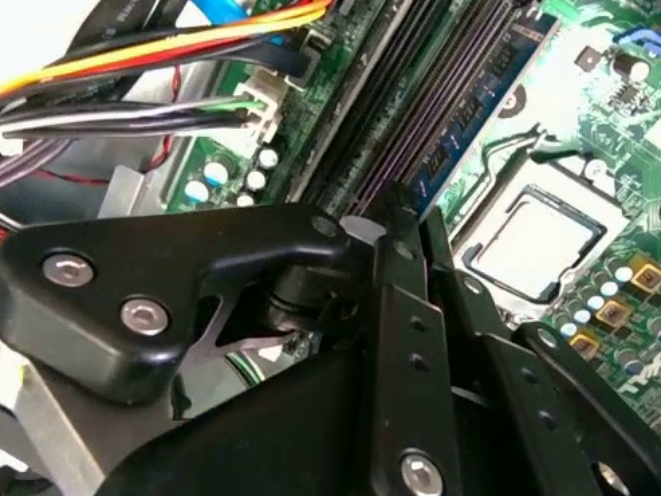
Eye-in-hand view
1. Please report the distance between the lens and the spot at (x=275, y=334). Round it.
About 12 cm from the camera.
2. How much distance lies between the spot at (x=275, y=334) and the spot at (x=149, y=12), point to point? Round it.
7 cm or so.
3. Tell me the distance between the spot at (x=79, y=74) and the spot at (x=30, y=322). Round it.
7 cm or so.
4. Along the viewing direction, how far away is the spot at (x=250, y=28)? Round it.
It's roughly 12 cm from the lens.
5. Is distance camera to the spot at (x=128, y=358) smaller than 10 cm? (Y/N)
Y
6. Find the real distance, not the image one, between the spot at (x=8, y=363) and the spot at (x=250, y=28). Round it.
I get 8 cm.
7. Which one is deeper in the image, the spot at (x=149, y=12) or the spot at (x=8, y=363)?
I think the spot at (x=149, y=12).
